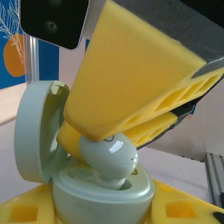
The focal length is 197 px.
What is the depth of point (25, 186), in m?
0.46
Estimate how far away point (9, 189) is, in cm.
44.8
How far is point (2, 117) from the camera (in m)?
0.76
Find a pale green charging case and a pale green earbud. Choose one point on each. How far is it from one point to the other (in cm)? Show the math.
Pale green charging case: at (100, 210), depth ≈ 6.6 cm
Pale green earbud: at (110, 157), depth ≈ 6.0 cm
Difference across the image ≈ 1.9 cm
Depth difference = 6.6 - 6.0 = 0.6 cm
Distance = sqrt(difference across the image^2 + depth difference^2) = sqrt(1.9^2 + 0.6^2) = 2.0 cm
